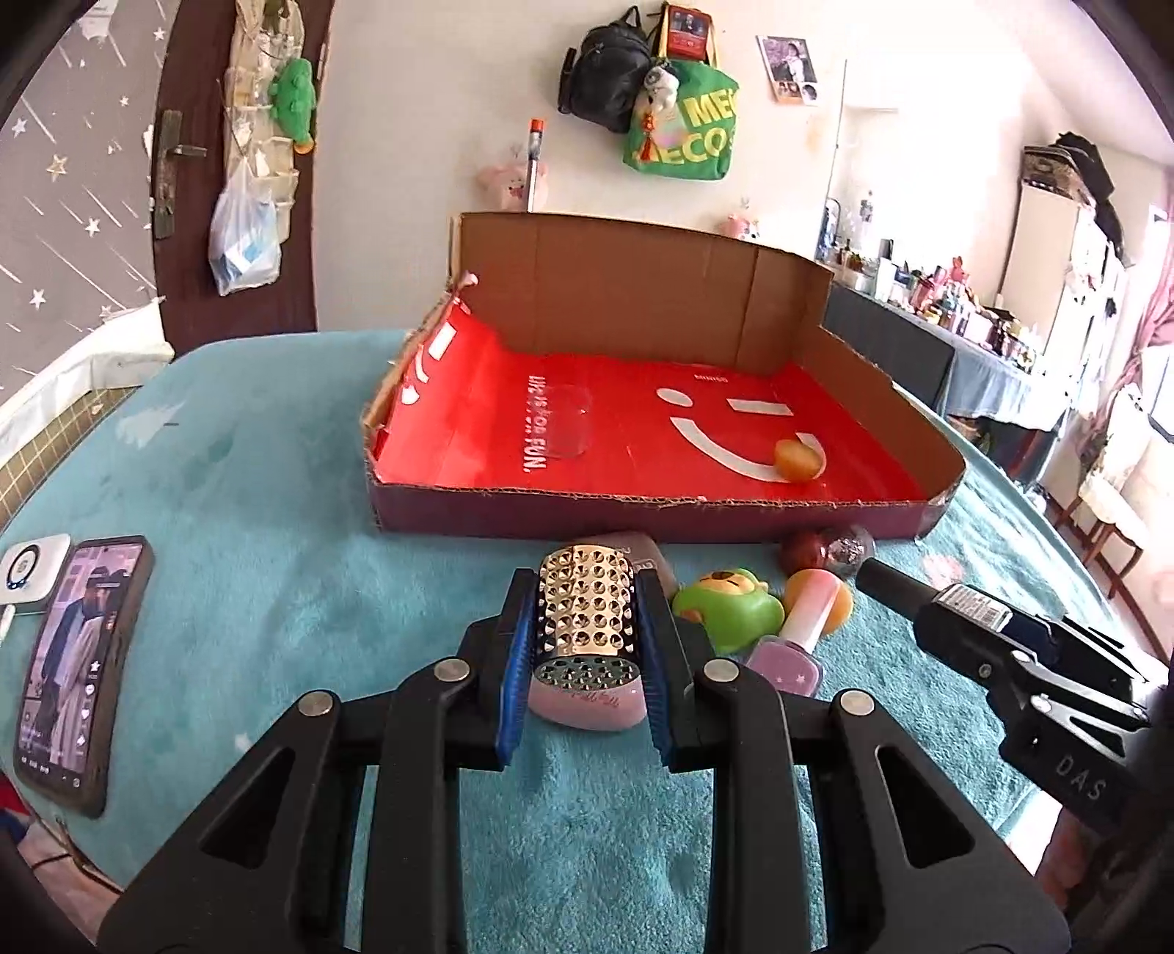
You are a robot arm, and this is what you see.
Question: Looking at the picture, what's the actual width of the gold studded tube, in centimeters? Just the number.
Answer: 2

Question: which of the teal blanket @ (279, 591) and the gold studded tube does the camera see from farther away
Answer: teal blanket

